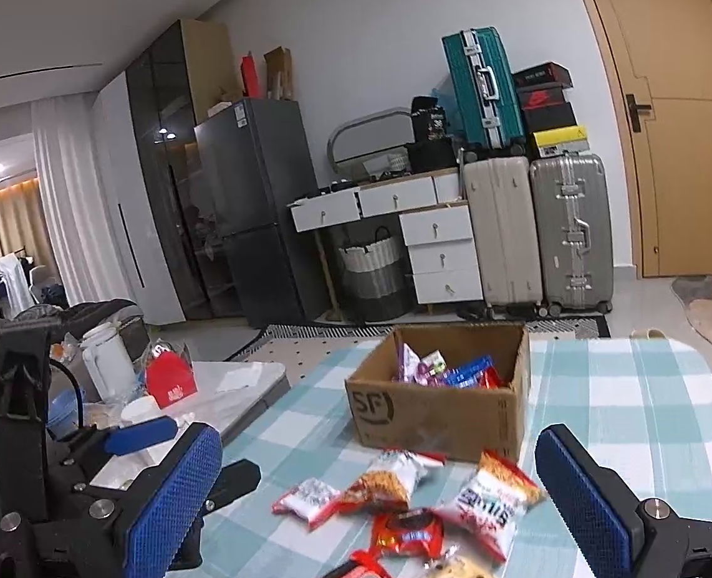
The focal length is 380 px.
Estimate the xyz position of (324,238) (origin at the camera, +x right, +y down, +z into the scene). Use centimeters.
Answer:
(-18.2, -29.4, 219.9)

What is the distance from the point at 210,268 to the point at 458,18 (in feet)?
7.478

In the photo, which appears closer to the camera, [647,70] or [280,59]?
[647,70]

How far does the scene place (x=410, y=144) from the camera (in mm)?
1778

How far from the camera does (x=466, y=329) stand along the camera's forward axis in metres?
0.484

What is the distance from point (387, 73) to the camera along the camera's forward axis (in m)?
2.015

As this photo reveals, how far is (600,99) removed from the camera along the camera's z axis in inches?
61.25

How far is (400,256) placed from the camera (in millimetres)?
2035

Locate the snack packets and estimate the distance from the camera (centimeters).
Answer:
(405, 532), 27.6 centimeters

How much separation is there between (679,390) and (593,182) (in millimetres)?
1295

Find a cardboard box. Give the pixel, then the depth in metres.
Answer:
(442,420), 0.375 metres

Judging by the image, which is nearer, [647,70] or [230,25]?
[647,70]

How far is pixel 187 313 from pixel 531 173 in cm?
260.6

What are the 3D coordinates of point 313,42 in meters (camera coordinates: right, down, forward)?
(-0.299, -1.626, 2.130)

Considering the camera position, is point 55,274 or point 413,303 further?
point 55,274

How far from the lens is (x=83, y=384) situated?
848 millimetres

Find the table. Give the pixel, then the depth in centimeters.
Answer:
[642, 433], 31.8 centimeters

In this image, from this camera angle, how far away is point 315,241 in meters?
2.269

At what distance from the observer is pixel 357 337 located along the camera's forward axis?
1.966m

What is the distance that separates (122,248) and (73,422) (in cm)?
272.8
